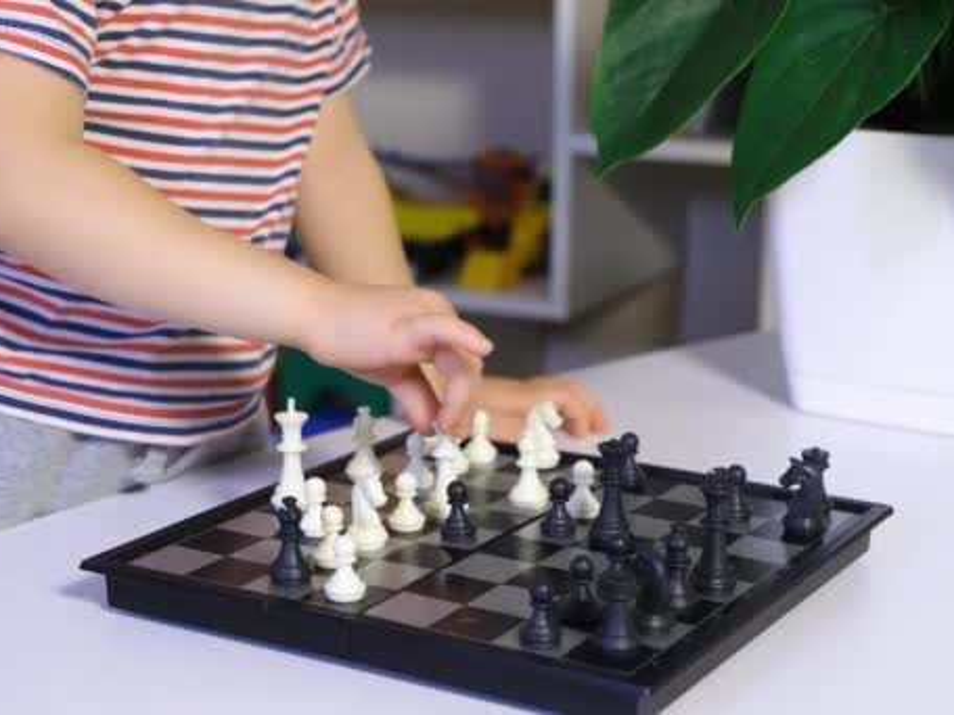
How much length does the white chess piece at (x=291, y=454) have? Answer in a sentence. From one end to the other, the white chess piece at (x=291, y=454) is roughly 4.7 centimetres.
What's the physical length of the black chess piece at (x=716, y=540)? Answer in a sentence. Based on the photo, the length of the black chess piece at (x=716, y=540) is estimated at 5.2 centimetres.
